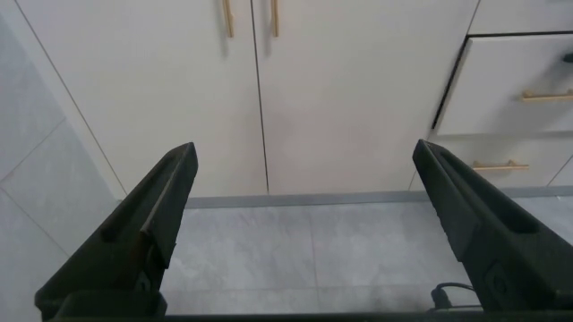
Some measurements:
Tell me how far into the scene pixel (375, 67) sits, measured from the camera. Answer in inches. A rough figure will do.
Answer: 23 in
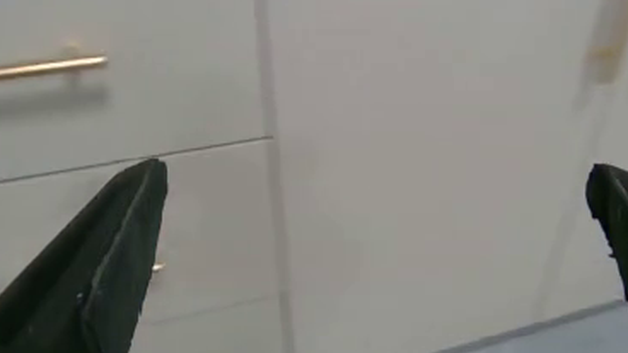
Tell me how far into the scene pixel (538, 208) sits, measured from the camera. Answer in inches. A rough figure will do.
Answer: 31 in
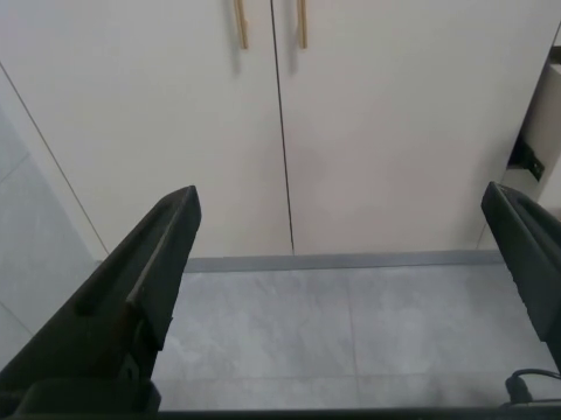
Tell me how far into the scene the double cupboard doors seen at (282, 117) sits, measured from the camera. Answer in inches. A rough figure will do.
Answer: 24 in
